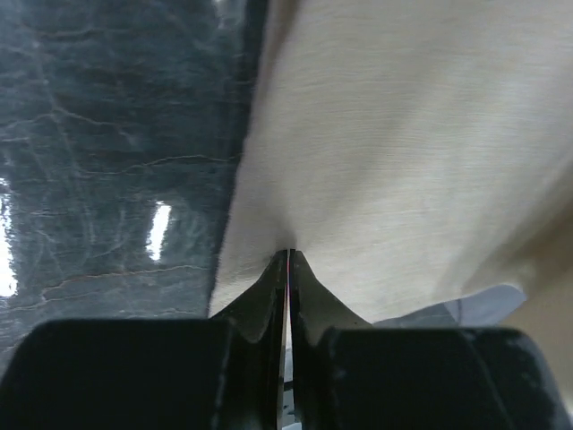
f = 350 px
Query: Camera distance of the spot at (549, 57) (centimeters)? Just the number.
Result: 12.6
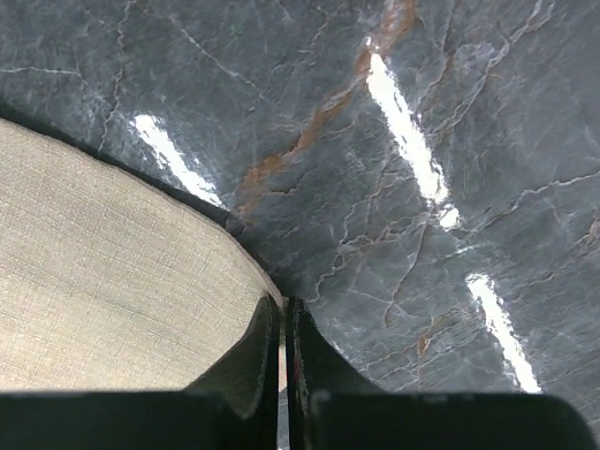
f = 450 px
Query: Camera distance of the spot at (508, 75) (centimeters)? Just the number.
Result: 12.1
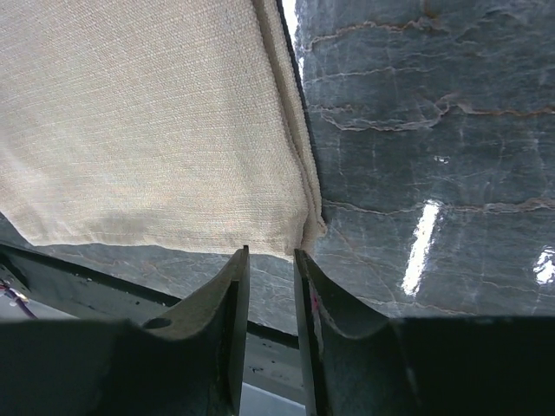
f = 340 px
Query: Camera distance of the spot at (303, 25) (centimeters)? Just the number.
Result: 10.5
